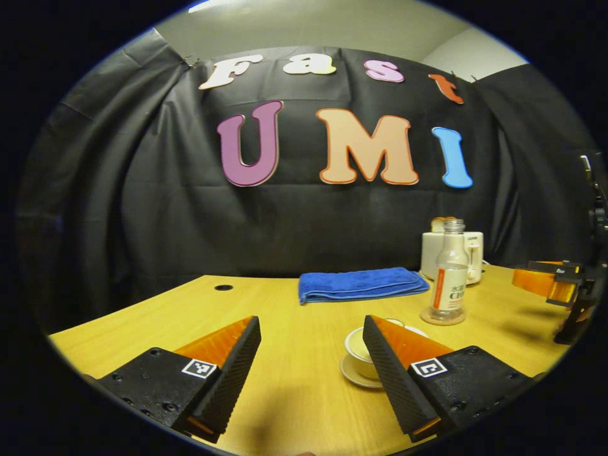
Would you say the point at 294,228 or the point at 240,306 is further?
the point at 294,228

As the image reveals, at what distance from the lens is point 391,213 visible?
606 millimetres

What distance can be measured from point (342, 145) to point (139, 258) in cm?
75.9

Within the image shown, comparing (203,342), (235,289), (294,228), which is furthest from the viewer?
(294,228)

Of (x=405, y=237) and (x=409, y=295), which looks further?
(x=405, y=237)

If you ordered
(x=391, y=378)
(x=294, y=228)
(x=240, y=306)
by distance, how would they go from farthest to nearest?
1. (x=294, y=228)
2. (x=240, y=306)
3. (x=391, y=378)

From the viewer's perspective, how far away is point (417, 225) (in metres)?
0.602

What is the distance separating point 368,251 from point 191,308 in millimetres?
527

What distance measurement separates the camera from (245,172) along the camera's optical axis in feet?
1.957

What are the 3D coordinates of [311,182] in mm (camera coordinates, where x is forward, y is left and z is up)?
(612, -24, 162)

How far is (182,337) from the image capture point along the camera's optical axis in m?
0.215

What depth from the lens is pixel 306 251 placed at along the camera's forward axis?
62.8 cm

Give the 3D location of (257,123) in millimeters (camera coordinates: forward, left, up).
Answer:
(563, 153, 385)

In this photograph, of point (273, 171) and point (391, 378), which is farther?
point (273, 171)

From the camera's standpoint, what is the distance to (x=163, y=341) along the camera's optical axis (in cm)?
19.1

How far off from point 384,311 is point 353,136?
1.923 feet

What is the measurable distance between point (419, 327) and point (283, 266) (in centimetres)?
46.4

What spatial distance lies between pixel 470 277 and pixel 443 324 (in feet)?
0.765

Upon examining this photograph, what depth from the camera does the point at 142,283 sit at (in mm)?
464

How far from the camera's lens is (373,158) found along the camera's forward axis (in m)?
0.597

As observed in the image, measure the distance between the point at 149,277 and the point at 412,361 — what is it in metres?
0.689

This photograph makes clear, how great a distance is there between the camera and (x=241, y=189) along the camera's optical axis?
62.9cm

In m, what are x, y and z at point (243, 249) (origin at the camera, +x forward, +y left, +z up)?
(0.637, 0.198, -0.080)
